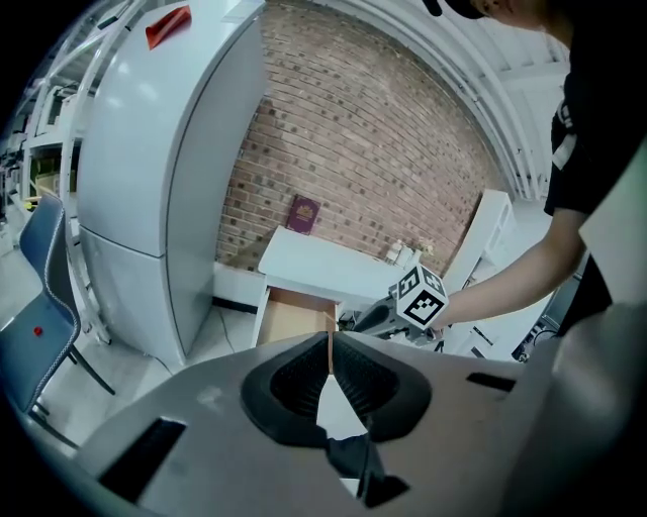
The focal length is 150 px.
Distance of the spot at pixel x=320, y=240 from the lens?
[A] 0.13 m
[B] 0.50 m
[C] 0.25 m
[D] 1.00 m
D
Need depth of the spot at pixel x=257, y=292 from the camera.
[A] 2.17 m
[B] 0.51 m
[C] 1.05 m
C
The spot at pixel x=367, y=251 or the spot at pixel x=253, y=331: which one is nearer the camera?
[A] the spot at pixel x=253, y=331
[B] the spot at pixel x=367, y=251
A
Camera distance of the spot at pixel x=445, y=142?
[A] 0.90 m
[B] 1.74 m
A
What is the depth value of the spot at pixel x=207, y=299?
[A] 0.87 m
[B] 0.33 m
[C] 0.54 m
A
